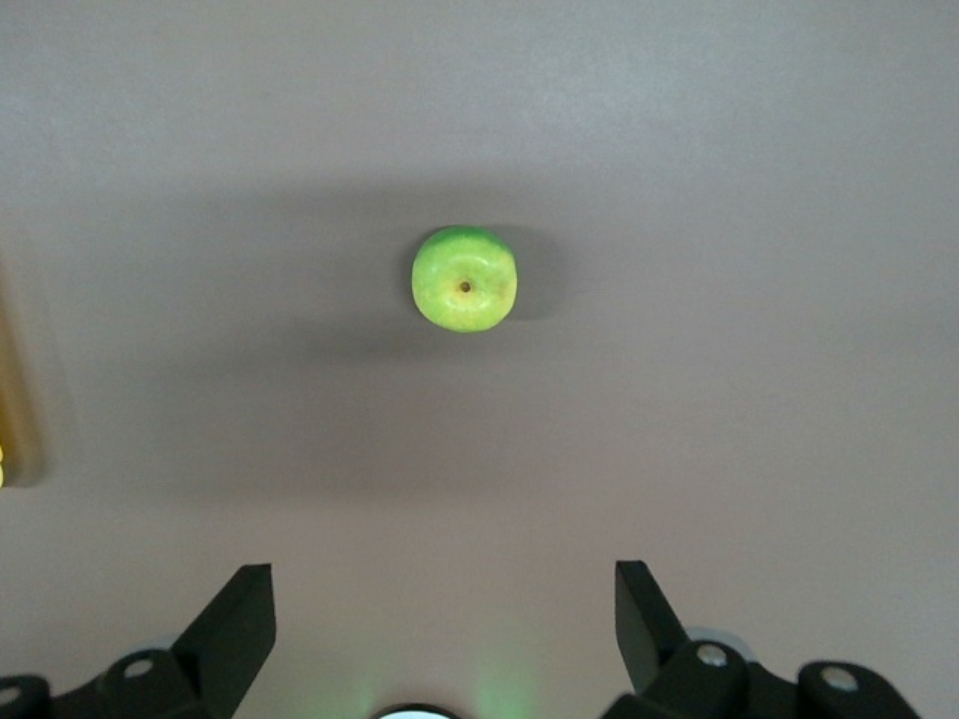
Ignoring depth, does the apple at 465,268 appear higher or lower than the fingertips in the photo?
Higher.
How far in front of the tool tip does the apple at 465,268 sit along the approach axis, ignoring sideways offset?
Approx. 264 millimeters.
